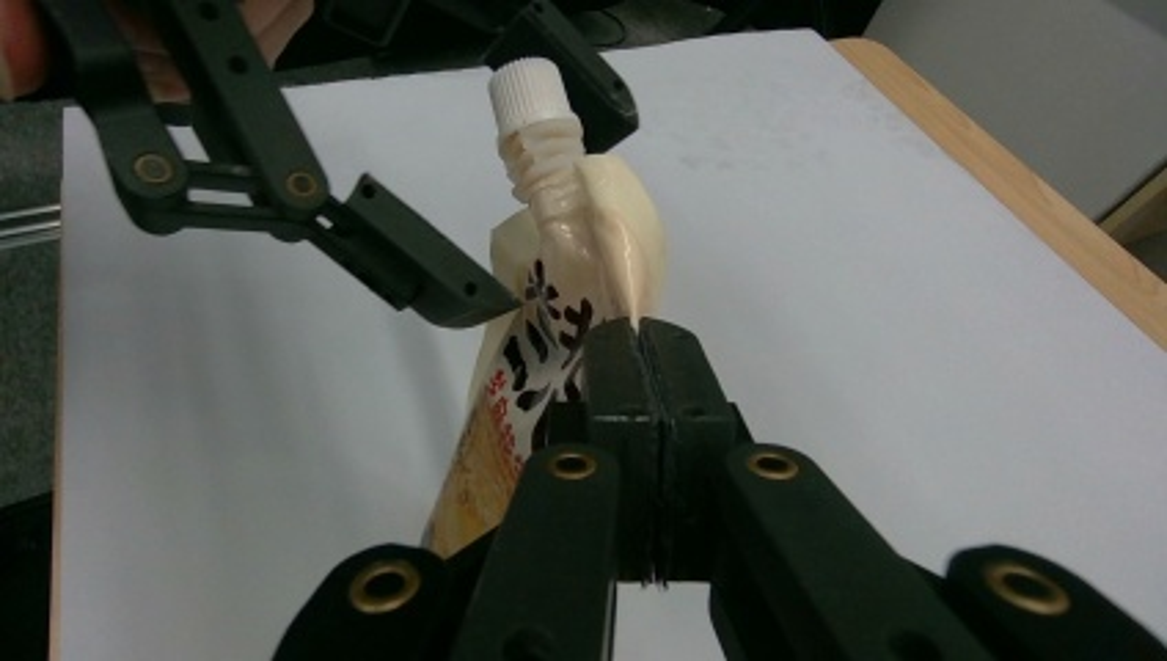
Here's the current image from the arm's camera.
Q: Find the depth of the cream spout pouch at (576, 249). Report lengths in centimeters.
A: 10.0 centimeters
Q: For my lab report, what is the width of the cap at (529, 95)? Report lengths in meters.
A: 0.013 meters
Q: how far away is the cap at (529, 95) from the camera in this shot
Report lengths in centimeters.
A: 10.3 centimeters
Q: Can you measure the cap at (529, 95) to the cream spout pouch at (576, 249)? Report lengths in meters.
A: 0.028 meters
